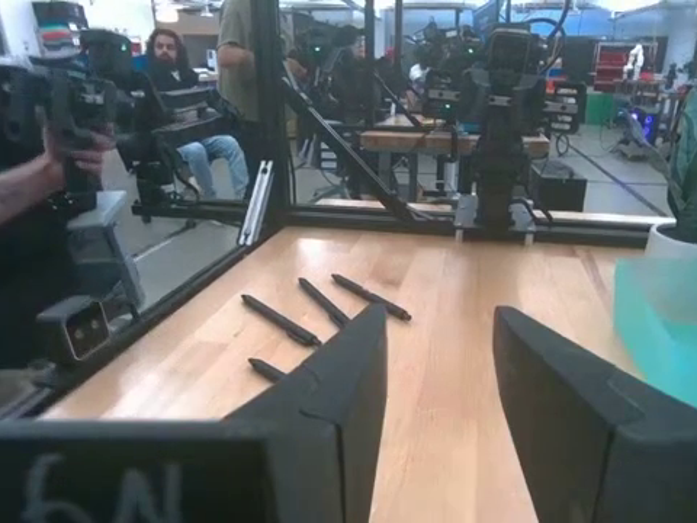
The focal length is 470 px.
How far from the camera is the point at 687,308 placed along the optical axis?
463 millimetres

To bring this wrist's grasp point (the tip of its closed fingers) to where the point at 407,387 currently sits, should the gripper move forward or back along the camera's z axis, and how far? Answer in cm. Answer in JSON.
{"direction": "forward", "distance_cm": 27.2}

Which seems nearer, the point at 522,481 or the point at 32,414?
the point at 522,481

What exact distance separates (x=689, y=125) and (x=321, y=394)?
589 millimetres

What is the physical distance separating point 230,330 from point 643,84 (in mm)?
4092

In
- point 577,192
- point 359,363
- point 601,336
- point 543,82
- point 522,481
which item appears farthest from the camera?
point 577,192

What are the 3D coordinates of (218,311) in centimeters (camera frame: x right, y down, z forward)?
(-13.6, 5.3, 51.4)

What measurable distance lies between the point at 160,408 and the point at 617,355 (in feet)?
1.271

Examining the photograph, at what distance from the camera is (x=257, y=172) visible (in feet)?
2.635

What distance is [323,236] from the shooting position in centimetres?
74.3

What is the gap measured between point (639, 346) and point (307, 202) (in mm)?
587

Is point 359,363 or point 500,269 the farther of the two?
point 500,269

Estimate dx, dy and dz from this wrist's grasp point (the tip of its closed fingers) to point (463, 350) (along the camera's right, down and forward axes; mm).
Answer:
(85, 63, 316)

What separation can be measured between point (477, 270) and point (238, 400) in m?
0.350

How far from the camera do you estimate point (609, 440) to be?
0.057 m

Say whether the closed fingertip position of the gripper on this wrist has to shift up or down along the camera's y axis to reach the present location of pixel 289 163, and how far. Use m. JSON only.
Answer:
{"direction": "up", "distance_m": 0.179}

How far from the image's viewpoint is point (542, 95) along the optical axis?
52.7 cm

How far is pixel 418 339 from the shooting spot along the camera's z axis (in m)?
0.447

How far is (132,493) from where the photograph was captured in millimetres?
37

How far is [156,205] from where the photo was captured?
34.62 inches

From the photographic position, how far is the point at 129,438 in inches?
1.43

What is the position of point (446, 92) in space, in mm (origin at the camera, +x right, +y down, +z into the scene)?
(118, -203, 559)

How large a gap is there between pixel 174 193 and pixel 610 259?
2.407ft

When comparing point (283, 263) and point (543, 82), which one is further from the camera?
point (283, 263)

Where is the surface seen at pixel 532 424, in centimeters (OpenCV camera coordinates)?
(3.3, 2.9, 8.1)

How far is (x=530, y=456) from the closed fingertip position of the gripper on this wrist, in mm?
33

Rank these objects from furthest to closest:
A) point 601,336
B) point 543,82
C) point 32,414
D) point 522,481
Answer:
point 543,82, point 601,336, point 32,414, point 522,481
